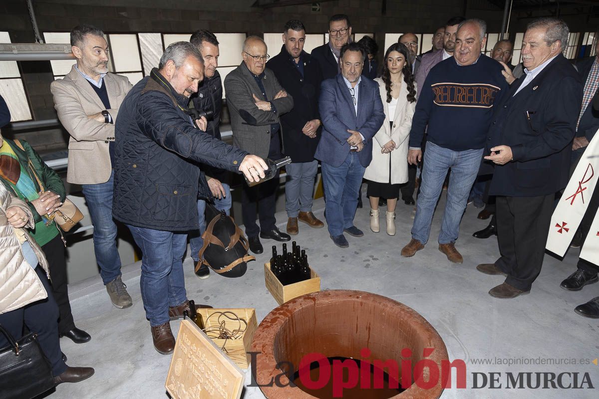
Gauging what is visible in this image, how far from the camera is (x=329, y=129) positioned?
3.30 meters

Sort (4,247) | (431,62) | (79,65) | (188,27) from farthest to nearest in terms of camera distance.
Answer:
1. (188,27)
2. (431,62)
3. (79,65)
4. (4,247)

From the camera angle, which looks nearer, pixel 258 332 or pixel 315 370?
pixel 258 332

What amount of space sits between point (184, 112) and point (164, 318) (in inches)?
51.3

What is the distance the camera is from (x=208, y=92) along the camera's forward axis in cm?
285

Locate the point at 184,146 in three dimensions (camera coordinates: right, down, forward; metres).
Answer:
(-0.53, -0.24, 1.72)

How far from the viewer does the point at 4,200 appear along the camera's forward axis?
175 centimetres

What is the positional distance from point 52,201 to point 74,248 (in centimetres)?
542

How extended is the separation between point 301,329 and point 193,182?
105 cm

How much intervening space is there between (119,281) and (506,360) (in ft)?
8.81

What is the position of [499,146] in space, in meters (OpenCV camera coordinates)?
(1.30, -0.35, 2.44)

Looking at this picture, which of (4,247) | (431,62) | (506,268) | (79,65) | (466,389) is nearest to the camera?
(4,247)

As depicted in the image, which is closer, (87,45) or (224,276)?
(87,45)

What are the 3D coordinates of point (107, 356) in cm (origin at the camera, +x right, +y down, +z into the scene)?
(-120, 98, 233)

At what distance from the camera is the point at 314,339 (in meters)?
2.29

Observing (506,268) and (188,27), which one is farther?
(188,27)

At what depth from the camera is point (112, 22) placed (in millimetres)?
7348

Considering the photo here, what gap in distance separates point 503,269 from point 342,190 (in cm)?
151

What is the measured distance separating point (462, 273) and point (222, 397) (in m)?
2.34

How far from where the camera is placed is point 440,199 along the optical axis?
4570 mm

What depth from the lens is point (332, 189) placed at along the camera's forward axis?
351 cm

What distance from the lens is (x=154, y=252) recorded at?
220 cm

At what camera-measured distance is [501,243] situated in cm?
303
